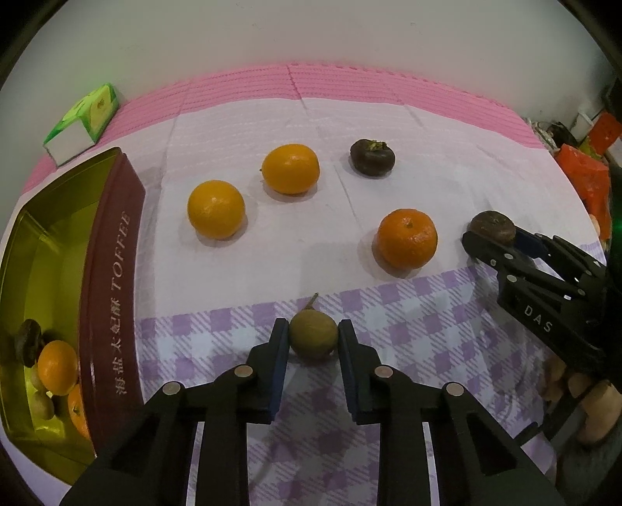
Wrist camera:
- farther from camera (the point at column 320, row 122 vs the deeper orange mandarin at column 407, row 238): the point at column 320, row 122
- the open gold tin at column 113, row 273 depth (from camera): 4.2 in
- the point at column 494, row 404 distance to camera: 4.3 in
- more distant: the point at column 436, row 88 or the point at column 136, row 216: the point at column 436, row 88
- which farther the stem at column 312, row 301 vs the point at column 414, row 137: the point at column 414, row 137
